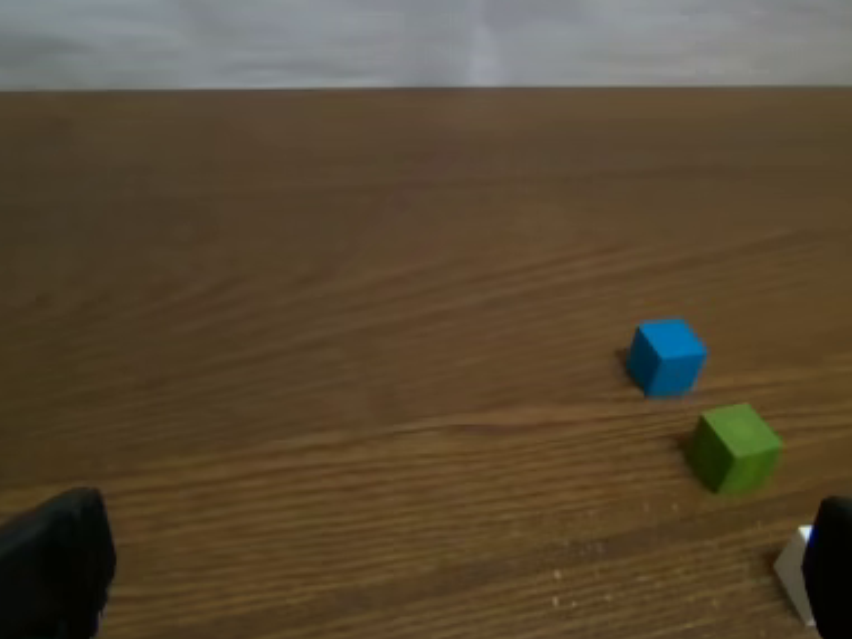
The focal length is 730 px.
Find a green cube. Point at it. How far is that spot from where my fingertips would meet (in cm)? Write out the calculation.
Where the fingertips would meet: pixel (451, 540), depth ≈ 9.6 cm
Green cube: pixel (736, 445), depth ≈ 31.0 cm
Ahead = object depth - fingertip depth = 31.0 - 9.6 = 21.4 cm
Right of the fingertips ≈ 12.3 cm
Down from the fingertips ≈ 3.9 cm
Straight-line distance = √(ahead² + right² + down²) = √(21.4² + 12.3² + 3.9²) = 25.0 cm
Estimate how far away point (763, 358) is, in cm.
39.8
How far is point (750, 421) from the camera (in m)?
0.320
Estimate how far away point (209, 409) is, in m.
0.325
